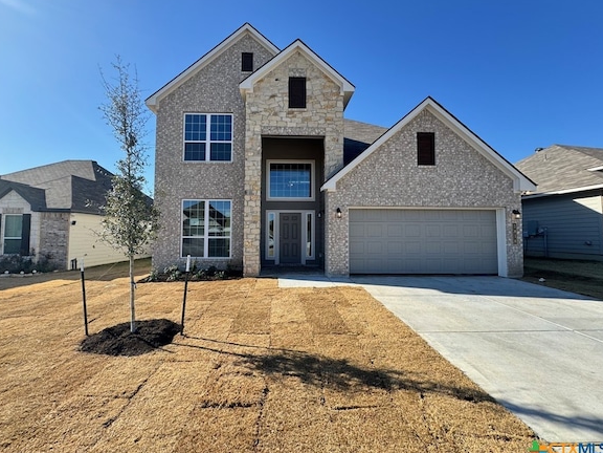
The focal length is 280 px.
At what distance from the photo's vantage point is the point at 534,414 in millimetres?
2971

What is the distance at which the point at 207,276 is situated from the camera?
10741 mm

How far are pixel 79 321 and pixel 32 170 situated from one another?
760 inches

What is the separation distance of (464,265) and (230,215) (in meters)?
9.27

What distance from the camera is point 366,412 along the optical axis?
2.93 metres

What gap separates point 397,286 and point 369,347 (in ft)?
15.7

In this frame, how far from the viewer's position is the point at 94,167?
62.5 ft

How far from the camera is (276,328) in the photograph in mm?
5233

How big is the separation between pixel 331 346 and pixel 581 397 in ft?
9.36

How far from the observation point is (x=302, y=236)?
1321cm

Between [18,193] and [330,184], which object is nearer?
[330,184]

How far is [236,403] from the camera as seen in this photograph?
118 inches

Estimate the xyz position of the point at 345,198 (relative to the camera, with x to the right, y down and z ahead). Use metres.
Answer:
(1.60, -1.03, 10.42)

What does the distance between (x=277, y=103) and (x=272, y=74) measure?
1.10 meters

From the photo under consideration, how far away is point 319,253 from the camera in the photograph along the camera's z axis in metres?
13.3

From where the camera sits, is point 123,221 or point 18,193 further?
point 18,193

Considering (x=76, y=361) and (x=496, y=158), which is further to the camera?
(x=496, y=158)

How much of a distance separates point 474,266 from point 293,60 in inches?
406

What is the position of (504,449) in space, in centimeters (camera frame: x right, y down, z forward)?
(169, 185, 250)

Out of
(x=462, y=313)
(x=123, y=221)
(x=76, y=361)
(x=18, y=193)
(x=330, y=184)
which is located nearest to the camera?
(x=76, y=361)

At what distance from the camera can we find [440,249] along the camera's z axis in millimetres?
10835

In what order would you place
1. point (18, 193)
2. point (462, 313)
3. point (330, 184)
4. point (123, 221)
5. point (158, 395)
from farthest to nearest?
point (18, 193)
point (330, 184)
point (462, 313)
point (123, 221)
point (158, 395)

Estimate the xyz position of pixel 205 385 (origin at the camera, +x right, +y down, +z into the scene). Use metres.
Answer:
(-1.13, 1.85, 3.31)
